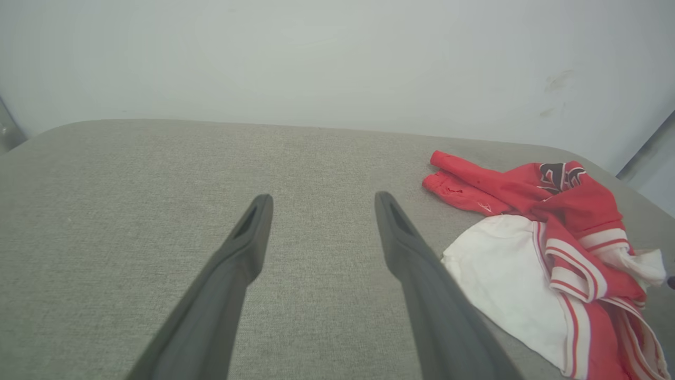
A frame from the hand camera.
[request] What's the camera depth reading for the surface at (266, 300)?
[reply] around 209 millimeters
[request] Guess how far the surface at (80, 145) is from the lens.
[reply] around 351 millimeters
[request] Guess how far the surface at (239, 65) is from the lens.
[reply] around 559 millimeters
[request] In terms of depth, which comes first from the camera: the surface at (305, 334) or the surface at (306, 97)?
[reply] the surface at (305, 334)
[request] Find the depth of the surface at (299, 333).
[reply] around 195 millimeters
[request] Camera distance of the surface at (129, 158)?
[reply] around 331 millimeters
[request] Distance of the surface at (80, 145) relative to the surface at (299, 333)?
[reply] around 403 millimeters
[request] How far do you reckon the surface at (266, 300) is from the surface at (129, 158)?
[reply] around 275 millimeters
